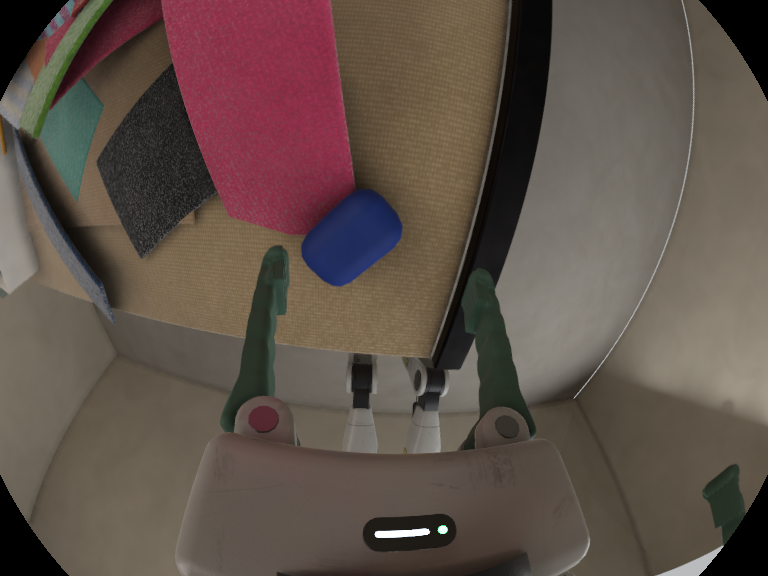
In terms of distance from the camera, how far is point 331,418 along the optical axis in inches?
61.28

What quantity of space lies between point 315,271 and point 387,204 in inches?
3.32

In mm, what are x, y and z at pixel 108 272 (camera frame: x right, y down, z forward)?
(-455, -26, 248)

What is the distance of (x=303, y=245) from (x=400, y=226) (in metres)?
0.084

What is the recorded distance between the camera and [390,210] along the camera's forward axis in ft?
0.667

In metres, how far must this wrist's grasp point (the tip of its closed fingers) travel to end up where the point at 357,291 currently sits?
0.110

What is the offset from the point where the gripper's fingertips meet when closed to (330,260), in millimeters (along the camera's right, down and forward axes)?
(-41, -14, 31)

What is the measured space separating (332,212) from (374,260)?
0.176 ft

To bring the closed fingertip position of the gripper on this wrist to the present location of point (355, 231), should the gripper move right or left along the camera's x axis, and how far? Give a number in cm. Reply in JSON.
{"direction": "left", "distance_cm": 1.9}

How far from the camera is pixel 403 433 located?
5.018 feet

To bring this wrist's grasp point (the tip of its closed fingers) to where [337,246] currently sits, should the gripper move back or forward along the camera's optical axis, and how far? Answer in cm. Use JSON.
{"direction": "forward", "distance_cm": 2.5}

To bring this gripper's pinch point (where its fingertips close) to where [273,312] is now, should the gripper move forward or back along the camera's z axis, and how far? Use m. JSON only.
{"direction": "back", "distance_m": 0.058}

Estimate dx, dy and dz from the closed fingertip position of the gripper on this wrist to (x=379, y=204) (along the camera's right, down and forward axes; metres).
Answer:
(-0.001, -0.057, 0.017)

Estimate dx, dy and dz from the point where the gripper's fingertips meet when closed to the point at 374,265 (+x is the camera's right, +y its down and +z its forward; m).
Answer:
(-0.007, -0.015, 0.090)

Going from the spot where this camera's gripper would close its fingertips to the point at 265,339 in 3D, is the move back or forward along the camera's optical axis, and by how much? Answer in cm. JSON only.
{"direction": "back", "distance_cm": 8.1}

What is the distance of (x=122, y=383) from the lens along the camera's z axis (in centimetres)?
122.0

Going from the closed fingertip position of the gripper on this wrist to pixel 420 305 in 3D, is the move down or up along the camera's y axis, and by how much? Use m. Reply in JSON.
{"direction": "down", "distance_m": 0.028}

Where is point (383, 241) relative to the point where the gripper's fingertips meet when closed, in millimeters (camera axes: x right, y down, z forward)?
(3, -29, 26)

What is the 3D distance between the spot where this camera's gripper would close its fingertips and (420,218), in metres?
0.097

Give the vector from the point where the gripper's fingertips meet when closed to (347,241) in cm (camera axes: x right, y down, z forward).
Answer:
(-2.6, -2.9, 2.3)
